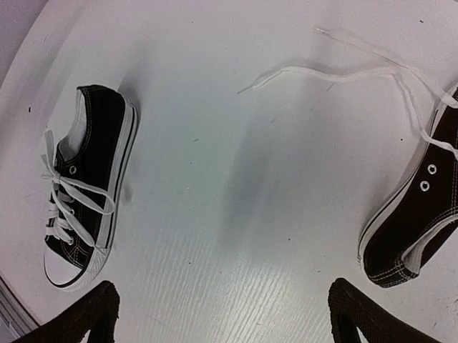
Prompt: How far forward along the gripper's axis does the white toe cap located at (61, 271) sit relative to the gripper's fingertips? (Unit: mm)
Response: 103 millimeters

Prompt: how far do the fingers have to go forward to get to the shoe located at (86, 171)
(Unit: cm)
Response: 15.3 centimeters

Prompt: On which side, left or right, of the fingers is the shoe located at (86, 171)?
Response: left

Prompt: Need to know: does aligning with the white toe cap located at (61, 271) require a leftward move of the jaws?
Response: yes

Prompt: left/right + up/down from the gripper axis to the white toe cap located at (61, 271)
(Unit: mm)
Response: left: 205 millimeters and down: 134 millimeters

